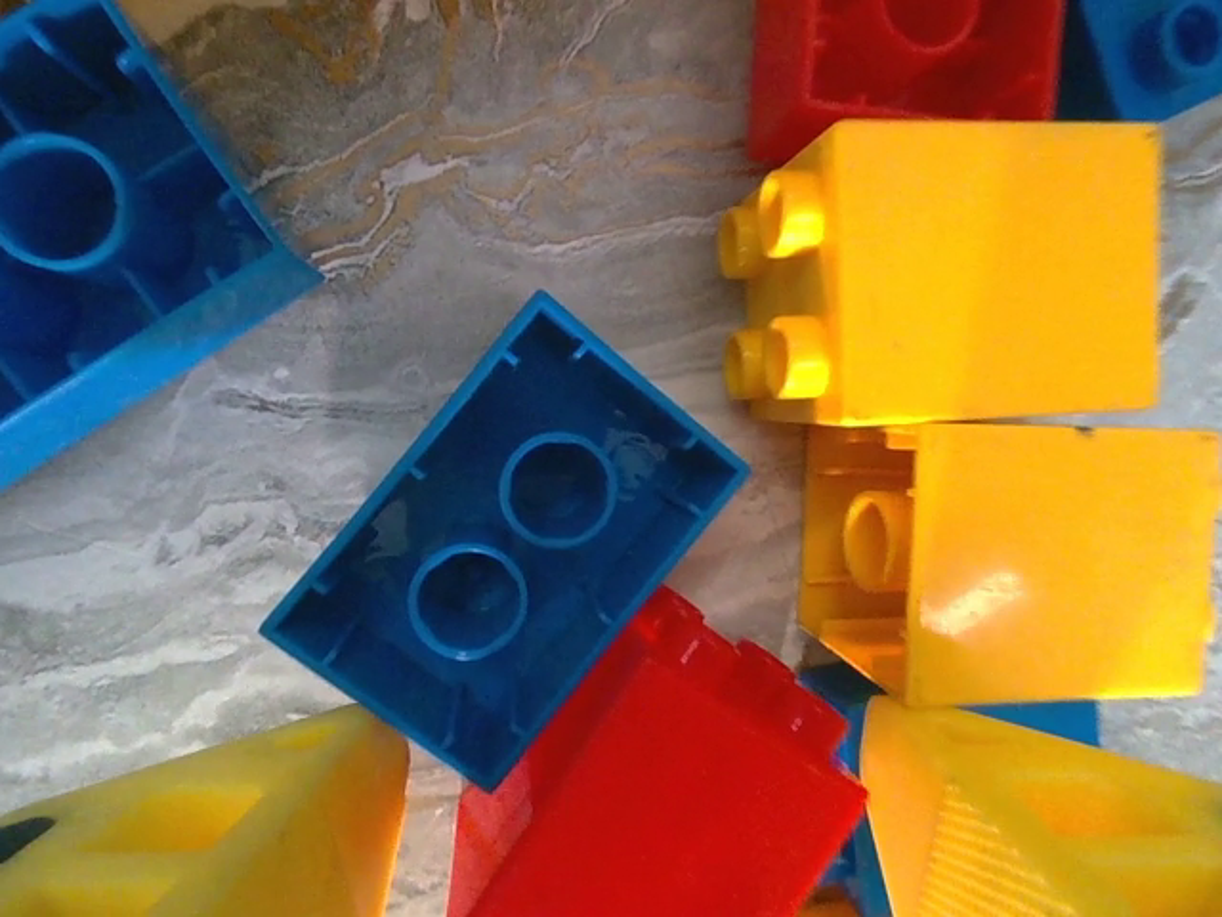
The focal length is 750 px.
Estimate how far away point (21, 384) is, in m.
0.077
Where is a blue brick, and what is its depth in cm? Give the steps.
Location: (461, 606)
Edges: (374, 712), (647, 380)
Span in the image = √((647 − 374)² + (712 − 380)²) = 430 px
Physical span ≈ 4.8 cm
Distance = focal length × physical span ÷ span in the image = 750 × 4.8 ÷ 430 = 8.4 cm
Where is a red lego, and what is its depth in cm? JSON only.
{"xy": [680, 791], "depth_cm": 8.0}
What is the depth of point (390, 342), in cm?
10.1
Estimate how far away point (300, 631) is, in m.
0.087
